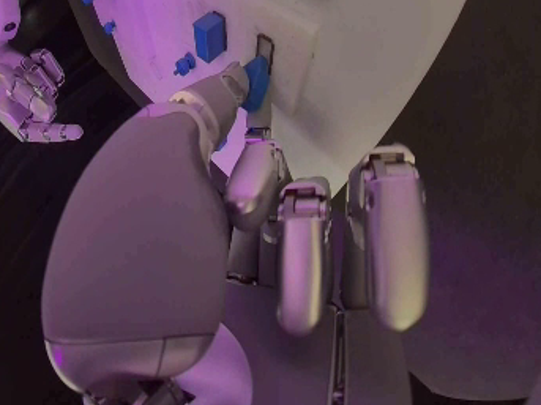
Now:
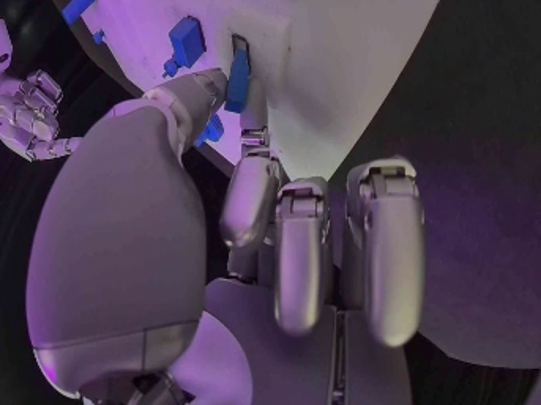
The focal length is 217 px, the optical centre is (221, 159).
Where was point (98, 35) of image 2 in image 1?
[109, 26]
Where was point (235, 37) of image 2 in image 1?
[261, 37]
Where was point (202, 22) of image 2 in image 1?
[227, 20]
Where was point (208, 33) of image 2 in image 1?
[232, 32]
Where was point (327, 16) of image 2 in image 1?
[354, 27]
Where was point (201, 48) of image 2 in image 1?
[221, 46]
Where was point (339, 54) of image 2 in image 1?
[362, 65]
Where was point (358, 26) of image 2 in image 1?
[383, 39]
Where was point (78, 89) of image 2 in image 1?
[75, 84]
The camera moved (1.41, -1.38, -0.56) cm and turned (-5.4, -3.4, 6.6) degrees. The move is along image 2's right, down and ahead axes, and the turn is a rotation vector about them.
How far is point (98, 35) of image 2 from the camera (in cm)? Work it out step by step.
In image 1: (109, 26)
Lens distortion: too large to triangulate
Depth ~ 23.4 cm
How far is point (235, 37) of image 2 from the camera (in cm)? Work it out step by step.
In image 1: (261, 37)
Lens distortion: too large to triangulate
Depth ~ 10.9 cm
